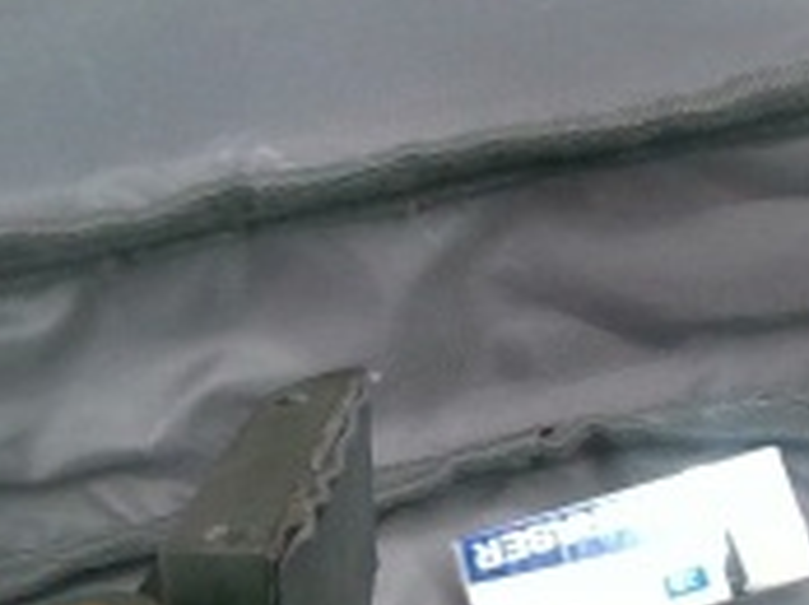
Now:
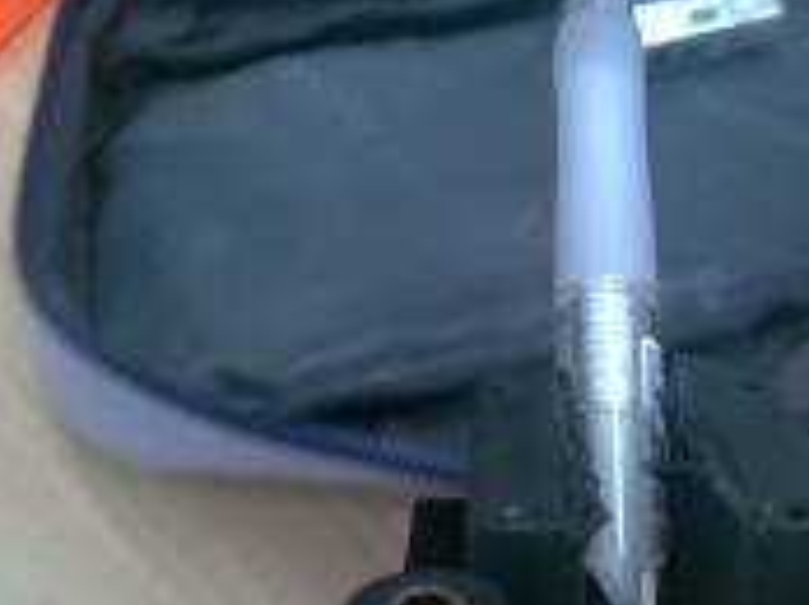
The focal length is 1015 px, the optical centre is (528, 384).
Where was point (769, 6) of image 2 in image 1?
[796, 558]
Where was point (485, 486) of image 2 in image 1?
on the gripper
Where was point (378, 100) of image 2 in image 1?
out of view
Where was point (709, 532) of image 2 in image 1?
on the gripper
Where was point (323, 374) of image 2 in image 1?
out of view
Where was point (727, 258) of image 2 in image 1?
out of view
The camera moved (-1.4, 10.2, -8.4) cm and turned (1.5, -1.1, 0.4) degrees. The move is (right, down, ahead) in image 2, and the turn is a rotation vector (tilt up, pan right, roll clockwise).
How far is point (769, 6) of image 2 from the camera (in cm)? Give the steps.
Same point in image 1: (796, 558)
Lens distortion: small
Corrected for the turn = (796, 558) rotated by (-1.5, 1.1, -0.4) degrees = (820, 585)
Parallax in y = 585 - 6 = 579 px
Pixels from centre = 585 - 384 = 201 px
Depth = (focal length * move down - pixels from centre * move ahead) / parallax = (1015 * 10.2 - 201 * (-8.4)) / 579 = (10353 - (-1688.4)) / 579 = 12041.4 / 579 = 20.8 cm
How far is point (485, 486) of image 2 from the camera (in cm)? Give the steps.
Same point in image 1: it moves with the camera, so can't triangulate
Estimated depth: about 8.2 cm
